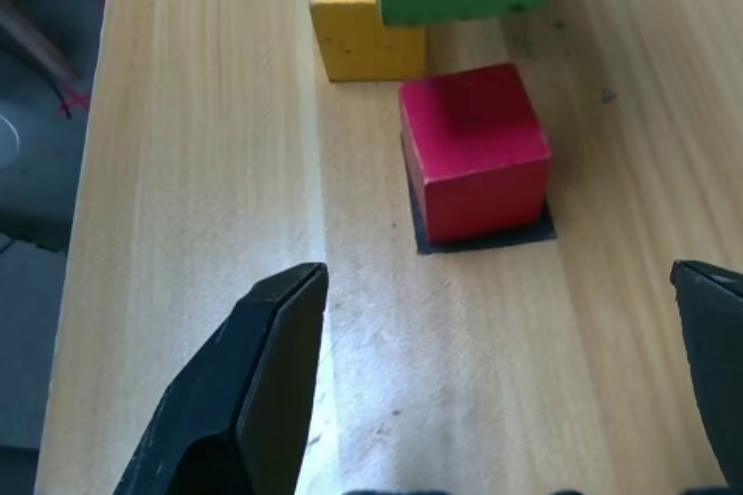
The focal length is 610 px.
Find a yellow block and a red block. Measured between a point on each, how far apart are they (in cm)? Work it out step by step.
Yellow block: at (360, 47), depth ≈ 22.9 cm
Red block: at (478, 152), depth ≈ 18.1 cm
Gap in the image plane ≈ 6.3 cm
Depth gap = 22.9 − 18.1 = 4.8 cm
Straight-line distance = √(gap in the image plane² + depth gap²) = √(6.3² + 4.8²) = 7.9 cm
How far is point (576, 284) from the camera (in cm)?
20.3
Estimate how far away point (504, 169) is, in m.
0.181
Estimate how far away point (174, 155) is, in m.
0.228
